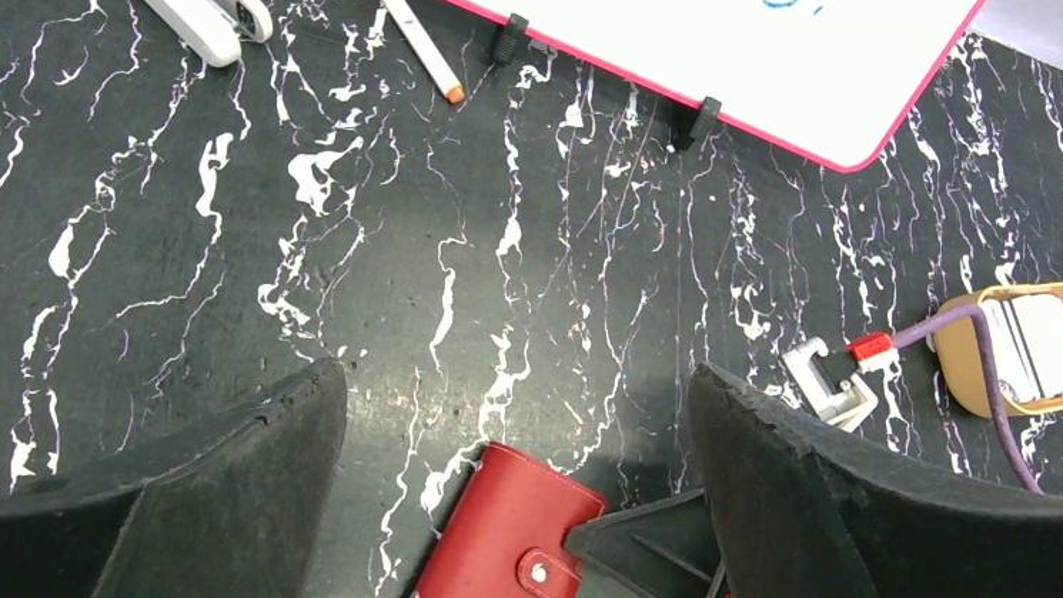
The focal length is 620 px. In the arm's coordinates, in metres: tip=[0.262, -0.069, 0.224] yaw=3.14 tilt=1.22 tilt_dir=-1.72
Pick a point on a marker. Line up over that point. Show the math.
Marker: pixel (417, 39)
Where the gripper would land: (383, 446)
Gap right in the picture ≈ 0.001 m
Gap up in the picture ≈ 0.260 m
Picture right, in the arm's axes = (cos(yaw), sin(yaw)) = (cos(3.14), sin(3.14)) = (-1.000, 0.002)
Picture up, in the arm's axes = (-sin(yaw), cos(yaw)) = (-0.002, -1.000)
Move = gap right × picture right + gap up × picture up = 0.001 × (-1.000, 0.002) + 0.260 × (-0.002, -1.000) = (-0.002, -0.260) m
Target = tip + move = (0.262, -0.069) + (-0.002, -0.260) = (0.260, -0.329) m
Distance to move = √((-0.002)² + (-0.260)²) = 0.260 m
Lined up to begin with (within 0.02 m)? 0.260 ≥ 0.02, so no
